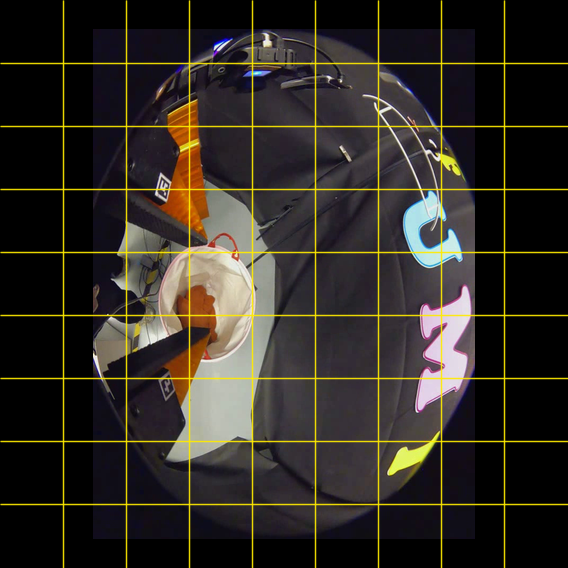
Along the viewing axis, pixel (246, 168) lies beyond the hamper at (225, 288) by 25.9cm.
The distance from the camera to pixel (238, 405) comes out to 75.0cm.
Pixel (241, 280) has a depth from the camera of 60.9cm.
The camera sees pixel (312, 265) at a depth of 88.7cm.
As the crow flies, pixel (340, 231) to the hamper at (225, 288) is 68.4cm.
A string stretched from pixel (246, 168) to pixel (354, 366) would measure 132.6cm.
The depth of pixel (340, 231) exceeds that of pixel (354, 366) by 27.6cm.
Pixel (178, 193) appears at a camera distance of 7.8cm.
